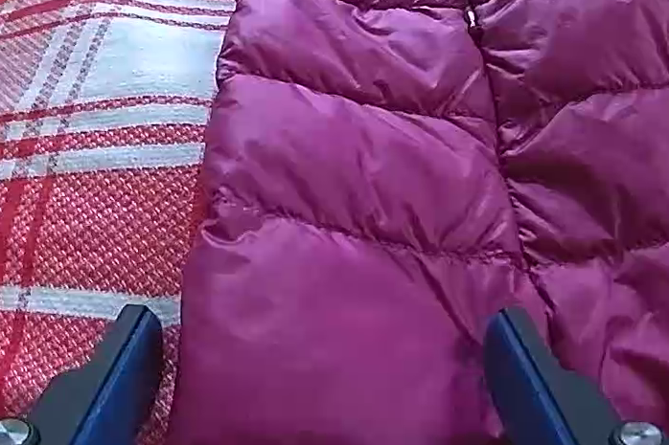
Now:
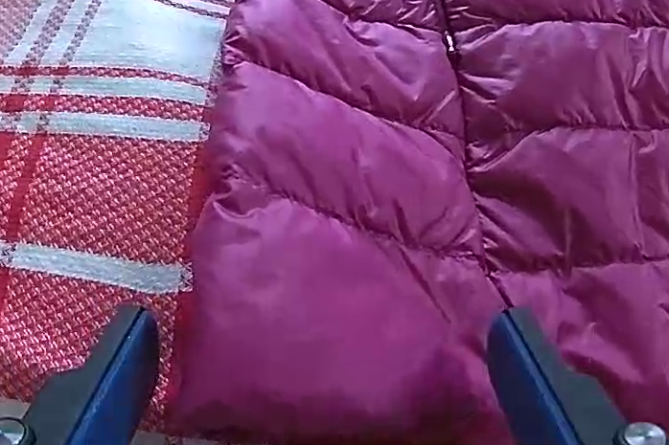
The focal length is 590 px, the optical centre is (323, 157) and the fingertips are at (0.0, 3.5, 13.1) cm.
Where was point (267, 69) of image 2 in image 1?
[265, 78]
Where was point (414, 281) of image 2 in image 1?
[430, 291]
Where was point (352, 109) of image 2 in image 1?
[362, 107]
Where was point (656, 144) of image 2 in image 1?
out of view
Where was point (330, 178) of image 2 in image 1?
[332, 188]
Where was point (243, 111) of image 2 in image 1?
[236, 127]
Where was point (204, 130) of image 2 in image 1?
[203, 151]
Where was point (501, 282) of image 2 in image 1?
[541, 279]
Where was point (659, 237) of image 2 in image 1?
out of view
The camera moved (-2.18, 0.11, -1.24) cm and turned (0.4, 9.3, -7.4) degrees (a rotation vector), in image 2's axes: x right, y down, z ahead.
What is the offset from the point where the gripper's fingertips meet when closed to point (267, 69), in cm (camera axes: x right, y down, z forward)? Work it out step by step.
Match in image 1: (265, 78)
Lens distortion: small
Corrected for the turn = (265, 78) rotated by (-0.4, -9.3, 7.4) degrees = (177, 67)
Shift in x = 177 - 267 = -90 px
Pixels from centre = 177 - 323 = -146 px
Depth = (focal length · move right - pixels from centre · move ahead) / shift = (590 · (-2.18) - (-146) · (-1.24)) / (-90) = (-1286.2 - 181.04) / (-90) = -1467.24 / (-90) = 16.3 cm
Right of the camera = (x - centre x) · depth / focal length = (267 - 323) · 16.3 / 590 = -1.5 cm
Down from the camera = (y - centre y) · depth / focal length = (69 - 157) · 16.3 / 590 = -2.4 cm
Offset = (right, down, depth) - fingertips = (-1.5, -2.4, 16.3) - (0.0, 3.5, 13.1) = (-1.5, -5.9, 3.2) cm
If I closed now, would that point be between the fingertips? no
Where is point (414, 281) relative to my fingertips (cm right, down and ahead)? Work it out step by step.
Match in image 1: (430, 291)
Lens distortion: small
Corrected for the turn = (430, 291) rotated by (-0.4, -9.3, 7.4) degrees = (315, 300)
Shift in x = 315 - 414 = -99 px
Pixels from centre = 315 - 323 = -8 px
Depth = (focal length · move right - pixels from centre · move ahead) / shift = (590 · (-2.18) - (-8) · (-1.24)) / (-99) = (-1286.2 - 9.92) / (-99) = -1296.12 / (-99) = 13.1 cm
Right of the camera = (x - centre x) · depth / focal length = (414 - 323) · 13.1 / 590 = 2.0 cm
Down from the camera = (y - centre y) · depth / focal length = (281 - 157) · 13.1 / 590 = 2.8 cm
Offset = (right, down, depth) - fingertips = (2.0, 2.8, 13.1) - (0.0, 3.5, 13.1) = (2.0, -0.7, 0.0) cm
If I closed now, would that point be between the fingertips? maybe
